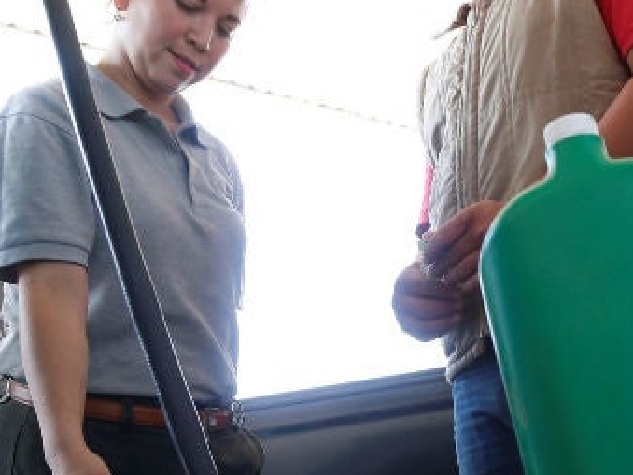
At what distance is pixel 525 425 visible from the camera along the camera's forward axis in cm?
105

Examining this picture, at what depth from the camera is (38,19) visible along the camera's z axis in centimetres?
723

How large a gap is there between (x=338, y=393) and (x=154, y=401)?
1.01 metres

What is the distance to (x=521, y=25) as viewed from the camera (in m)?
1.88

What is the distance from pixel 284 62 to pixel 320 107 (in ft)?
2.25

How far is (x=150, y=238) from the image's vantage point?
2000 millimetres

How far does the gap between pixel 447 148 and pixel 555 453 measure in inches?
40.4

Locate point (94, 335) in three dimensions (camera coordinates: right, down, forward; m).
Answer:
(-0.32, 0.15, 1.93)

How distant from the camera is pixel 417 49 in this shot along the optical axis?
27.5ft

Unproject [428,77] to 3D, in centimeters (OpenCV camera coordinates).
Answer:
(19, -27, 220)

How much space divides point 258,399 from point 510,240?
1956 mm

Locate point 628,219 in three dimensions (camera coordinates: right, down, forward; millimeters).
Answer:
(256, -16, 1021)

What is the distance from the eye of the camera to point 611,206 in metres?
1.03

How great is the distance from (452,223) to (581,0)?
465 millimetres

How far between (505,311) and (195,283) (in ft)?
3.35

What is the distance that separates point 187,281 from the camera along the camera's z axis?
2017 millimetres

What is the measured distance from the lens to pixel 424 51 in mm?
8425

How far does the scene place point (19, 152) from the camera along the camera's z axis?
1.93 meters
